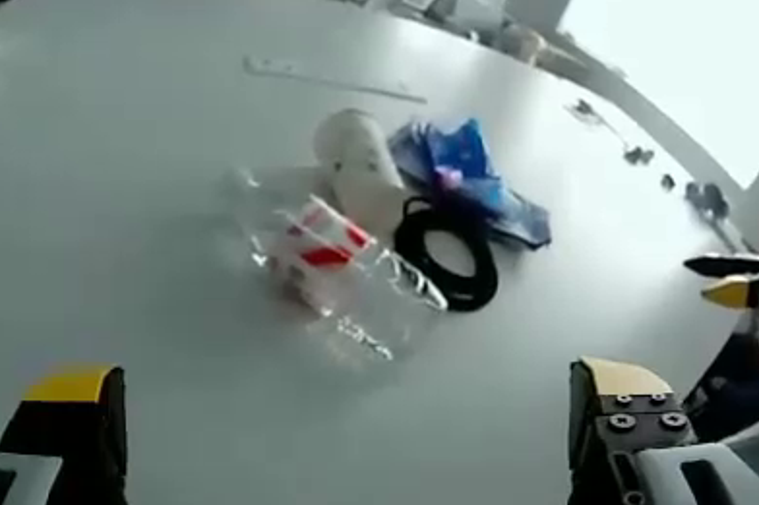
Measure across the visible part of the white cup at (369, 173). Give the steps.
Real span: about 5.8 cm
Endpoints: (331, 191), (394, 163)
Apparent span = sqrt((394 - 331)^2 + (191 - 163)^2) = 69 px
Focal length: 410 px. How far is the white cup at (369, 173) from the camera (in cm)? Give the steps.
Depth = focal length * real span / apparent span = 410 * 5.8 / 69 = 34.5 cm
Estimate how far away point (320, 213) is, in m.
0.266
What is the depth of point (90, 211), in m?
0.265
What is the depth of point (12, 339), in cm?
17.3
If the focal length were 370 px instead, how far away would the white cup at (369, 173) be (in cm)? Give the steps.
Depth = focal length * real span / apparent span = 370 * 5.8 / 69 = 31.1 cm
